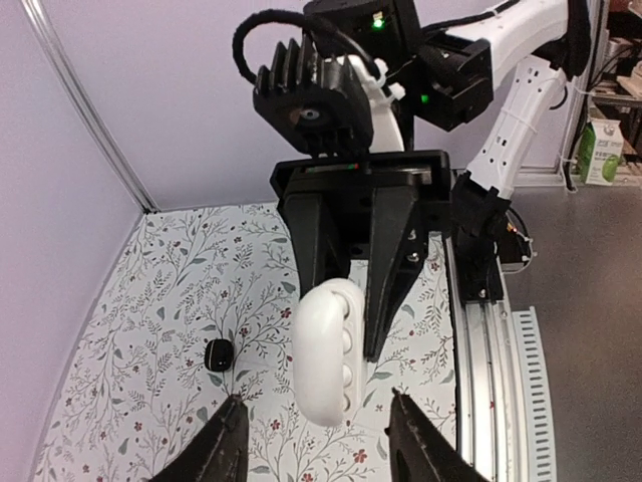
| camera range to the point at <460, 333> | 44.7 cm |
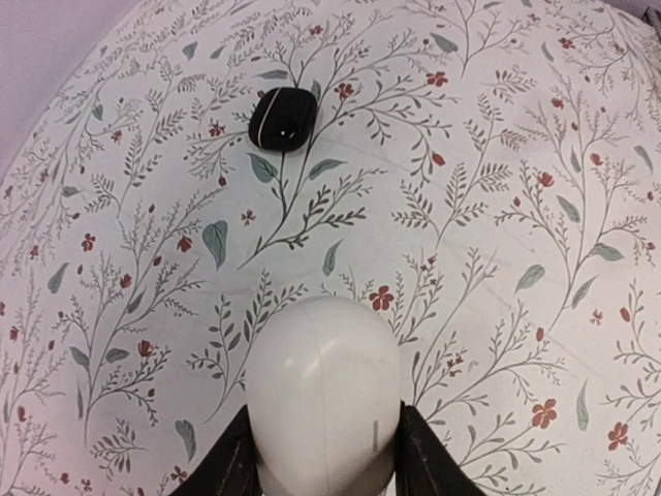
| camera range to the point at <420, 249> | 20.8 cm |
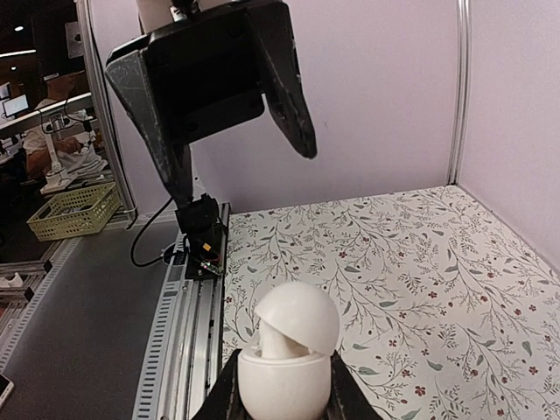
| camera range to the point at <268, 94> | 15.1 cm |
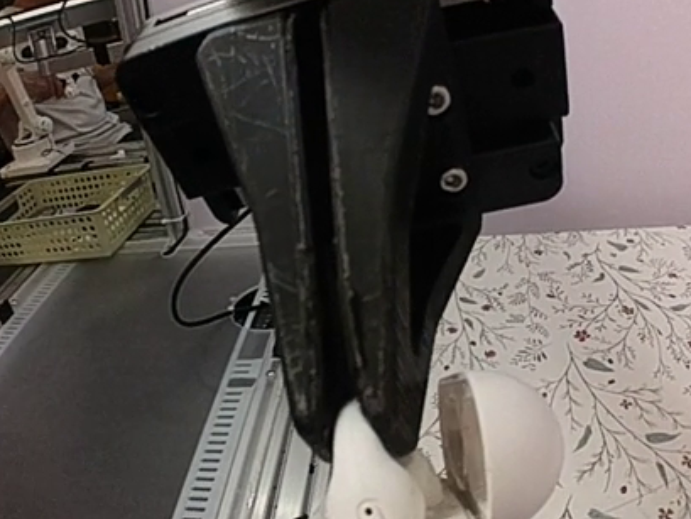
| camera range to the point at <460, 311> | 64.6 cm |
